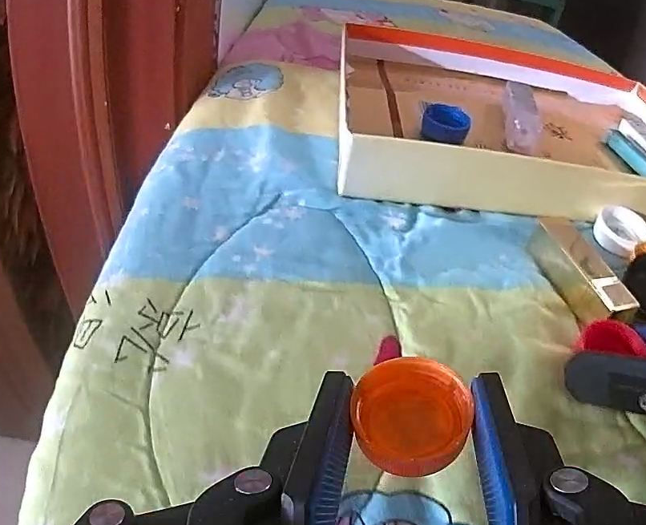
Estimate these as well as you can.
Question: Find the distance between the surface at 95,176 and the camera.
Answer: ~34.6 centimetres.

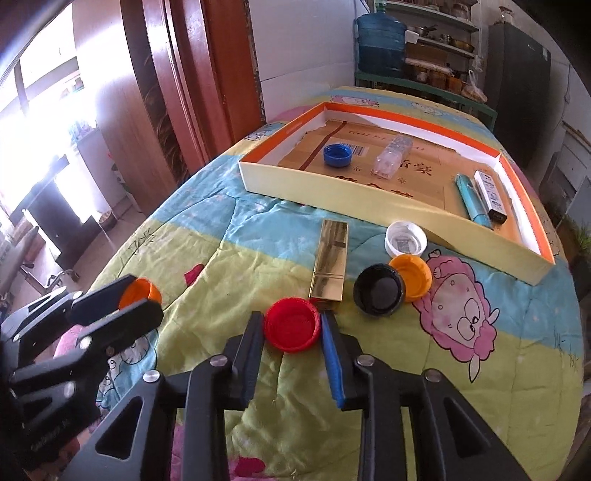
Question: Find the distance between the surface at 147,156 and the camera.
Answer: ~42.1 centimetres.

